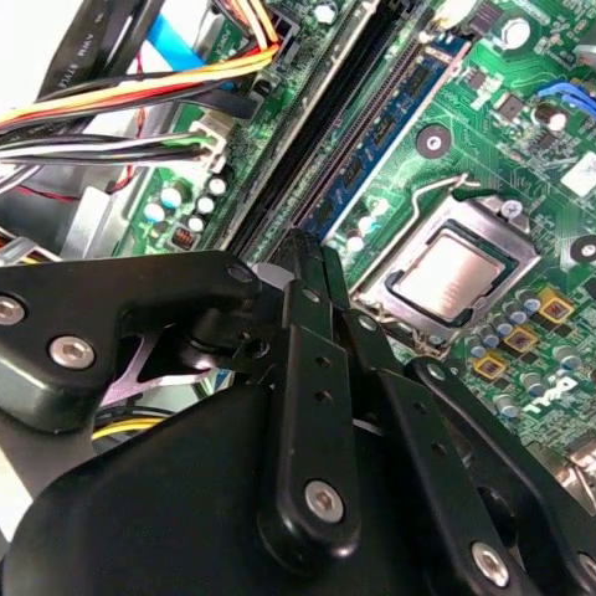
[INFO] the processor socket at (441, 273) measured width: 2.2 in.
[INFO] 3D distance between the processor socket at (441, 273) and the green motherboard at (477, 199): 1.2 in.
